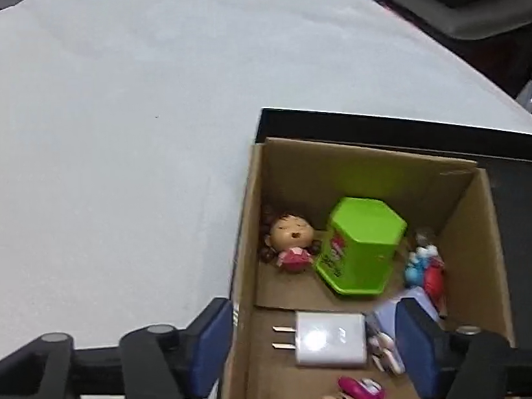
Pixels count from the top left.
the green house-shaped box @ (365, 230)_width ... 0.046 m
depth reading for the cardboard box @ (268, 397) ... 0.283 m
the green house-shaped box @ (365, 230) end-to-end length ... 0.067 m
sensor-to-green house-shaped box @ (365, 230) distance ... 0.297 m
